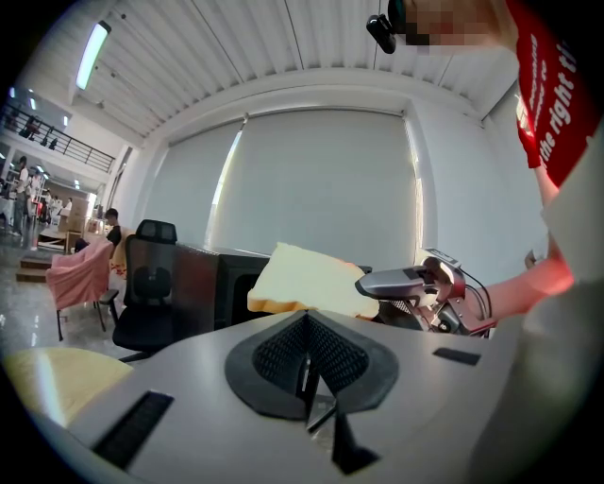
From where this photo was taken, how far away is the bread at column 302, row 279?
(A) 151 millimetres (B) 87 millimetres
A

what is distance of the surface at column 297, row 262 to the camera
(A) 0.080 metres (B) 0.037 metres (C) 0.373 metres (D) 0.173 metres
D

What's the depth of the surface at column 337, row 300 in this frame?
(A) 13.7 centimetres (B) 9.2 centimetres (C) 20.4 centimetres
A

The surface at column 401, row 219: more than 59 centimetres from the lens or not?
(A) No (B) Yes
B

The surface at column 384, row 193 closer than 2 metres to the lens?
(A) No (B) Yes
B

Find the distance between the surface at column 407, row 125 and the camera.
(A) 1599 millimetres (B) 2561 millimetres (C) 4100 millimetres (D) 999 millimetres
D

